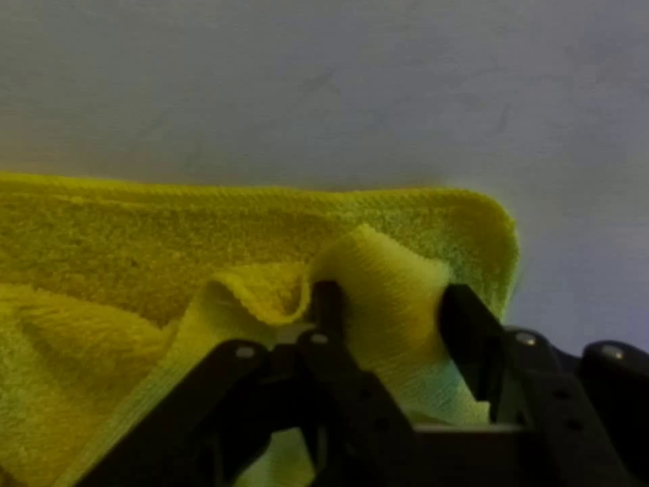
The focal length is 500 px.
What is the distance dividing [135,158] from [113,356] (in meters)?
0.066

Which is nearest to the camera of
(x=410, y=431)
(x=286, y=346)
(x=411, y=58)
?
(x=410, y=431)

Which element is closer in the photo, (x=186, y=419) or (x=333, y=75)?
(x=186, y=419)

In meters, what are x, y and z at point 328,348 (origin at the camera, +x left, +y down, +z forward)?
(-0.001, 0.026, 0.122)

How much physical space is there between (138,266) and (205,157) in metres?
0.044

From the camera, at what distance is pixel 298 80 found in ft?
0.502

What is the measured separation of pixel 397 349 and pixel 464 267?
37 mm

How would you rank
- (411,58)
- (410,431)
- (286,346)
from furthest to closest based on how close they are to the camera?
(411,58) > (286,346) > (410,431)

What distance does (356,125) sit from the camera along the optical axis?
0.159 m

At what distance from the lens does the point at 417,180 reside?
16.6 centimetres

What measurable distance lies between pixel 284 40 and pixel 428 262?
8.2cm

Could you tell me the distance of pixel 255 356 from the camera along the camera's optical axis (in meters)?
0.116

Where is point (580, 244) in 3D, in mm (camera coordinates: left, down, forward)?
(-90, 0, 178)

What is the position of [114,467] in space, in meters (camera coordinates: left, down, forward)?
(0.035, 0.038, 0.082)

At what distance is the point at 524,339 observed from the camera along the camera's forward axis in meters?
0.128

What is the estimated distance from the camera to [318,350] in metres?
0.121

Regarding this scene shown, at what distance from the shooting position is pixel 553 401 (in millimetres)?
96

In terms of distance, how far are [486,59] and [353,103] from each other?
0.042 m

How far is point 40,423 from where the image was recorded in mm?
171

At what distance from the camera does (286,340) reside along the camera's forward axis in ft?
0.518

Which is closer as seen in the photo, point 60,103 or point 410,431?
point 410,431

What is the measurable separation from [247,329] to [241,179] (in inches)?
1.95

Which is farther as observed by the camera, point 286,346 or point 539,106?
point 539,106
